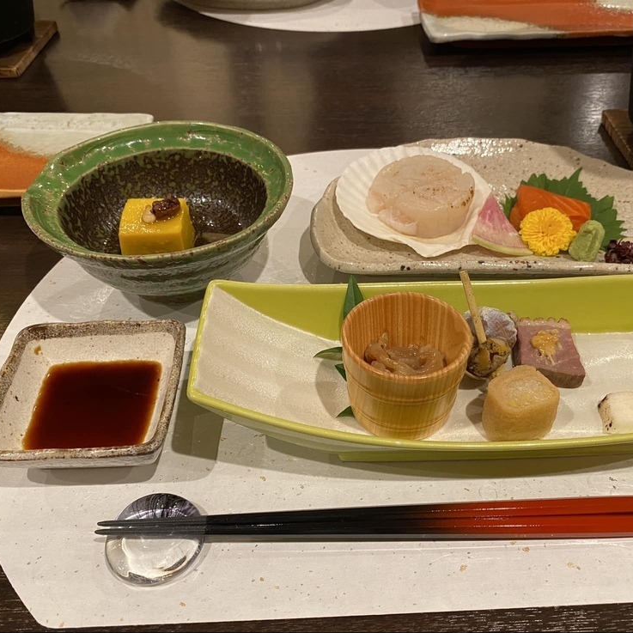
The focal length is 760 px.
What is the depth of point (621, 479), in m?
0.267
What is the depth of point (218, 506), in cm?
26.1
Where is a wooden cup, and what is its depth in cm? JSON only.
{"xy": [400, 391], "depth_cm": 25.1}
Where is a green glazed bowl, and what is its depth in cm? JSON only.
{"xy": [160, 169], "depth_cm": 34.8}
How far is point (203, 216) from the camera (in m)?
0.352
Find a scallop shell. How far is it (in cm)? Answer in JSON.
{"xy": [375, 226], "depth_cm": 35.4}
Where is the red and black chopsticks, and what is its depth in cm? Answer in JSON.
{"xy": [457, 520], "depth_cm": 25.0}
